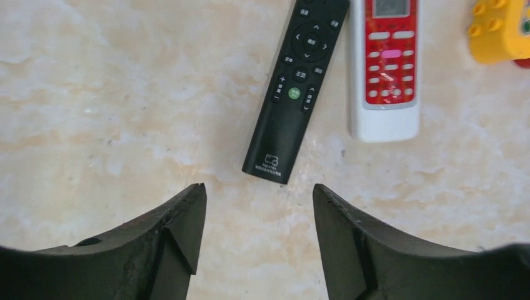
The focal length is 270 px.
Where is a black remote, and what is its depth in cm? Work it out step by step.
Location: (319, 15)
Edge pixels: (271, 77), (318, 93)
Size in pixels = √((318 - 271)² + (93 - 77)²) = 50 px
True size ≈ 3.9 cm
Depth = focal length × true size / size in pixels = 270 × 3.9 / 50 = 21.1 cm
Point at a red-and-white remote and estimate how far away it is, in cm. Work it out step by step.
Location: (385, 51)
Edge pixels: (350, 71), (418, 71)
Size in pixels = 418 - 350 = 68 px
True size ≈ 5.2 cm
Depth = focal length × true size / size in pixels = 270 × 5.2 / 68 = 20.6 cm
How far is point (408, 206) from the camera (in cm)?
24.6
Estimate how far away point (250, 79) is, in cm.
21.7
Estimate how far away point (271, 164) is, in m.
0.214
